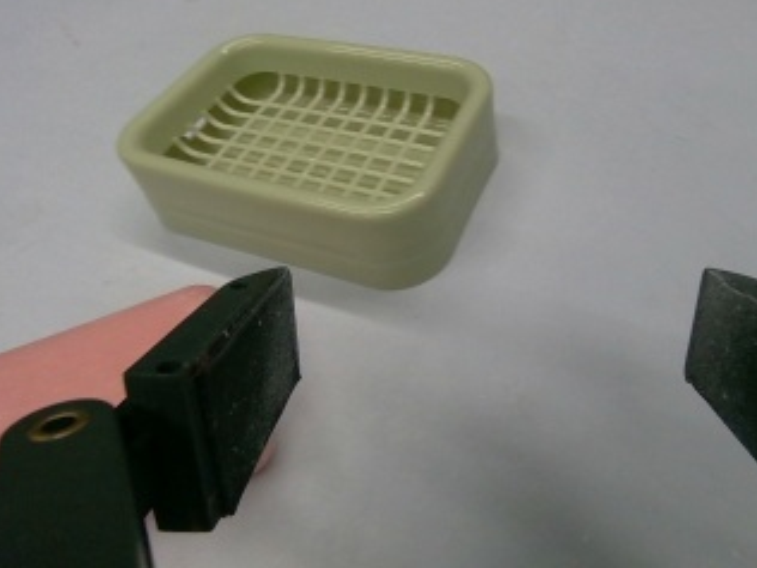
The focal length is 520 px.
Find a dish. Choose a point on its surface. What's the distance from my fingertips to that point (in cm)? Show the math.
Where the fingertips would meet: pixel (490, 310), depth ≈ 11.2 cm
Dish: pixel (312, 156), depth ≈ 19.2 cm
Forward = object depth − fingertip depth = 19.2 − 11.2 = 8.0 cm
Right of the fingertips ≈ -5.9 cm
Down from the fingertips ≈ -5.2 cm
Distance = √(forward² + right² + down²) = √(8.0² + (-5.9)² + (-5.2)²) = 11.2 cm
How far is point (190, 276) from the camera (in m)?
0.183
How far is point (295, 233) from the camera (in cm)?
16.6
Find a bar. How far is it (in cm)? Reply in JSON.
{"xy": [51, 377], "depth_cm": 13.1}
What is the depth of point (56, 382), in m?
0.130
